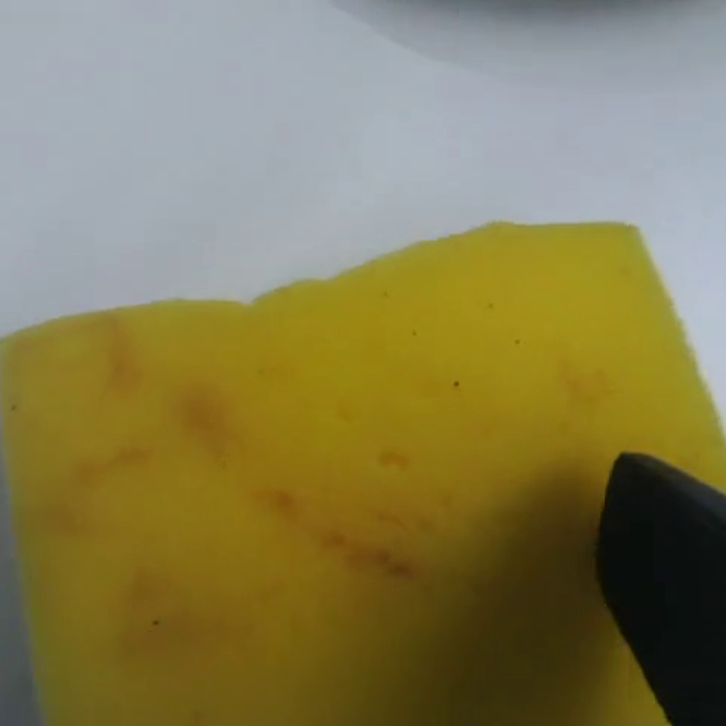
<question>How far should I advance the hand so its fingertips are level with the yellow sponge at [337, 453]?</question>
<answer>0.012 m</answer>
